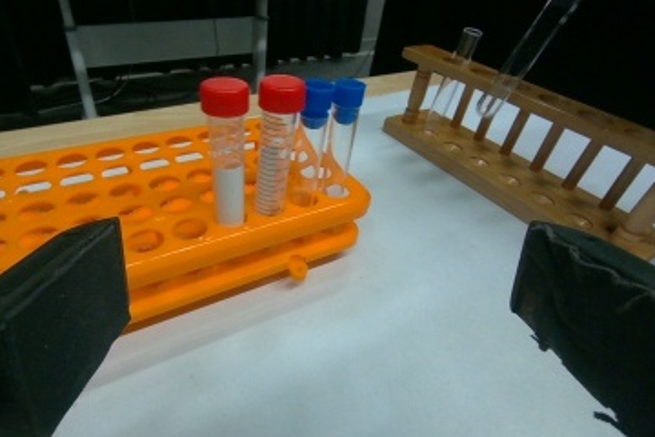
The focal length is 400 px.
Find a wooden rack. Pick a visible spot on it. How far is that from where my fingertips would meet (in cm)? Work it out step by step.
Where the fingertips would meet: pixel (315, 245), depth ~ 11.4 cm
Wooden rack: pixel (541, 195), depth ~ 31.8 cm
Ahead = object depth - fingertip depth = 31.8 - 11.4 = 20.4 cm
Right of the fingertips ~ 20.0 cm
Down from the fingertips ~ -2.7 cm
Straight-line distance = sqrt(ahead**2 + right**2 + down**2) = sqrt(20.4**2 + 20.0**2 + (-2.7)**2) = 28.7 cm
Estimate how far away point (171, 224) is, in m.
0.204
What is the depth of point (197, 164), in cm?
25.0
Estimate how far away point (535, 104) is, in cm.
28.2
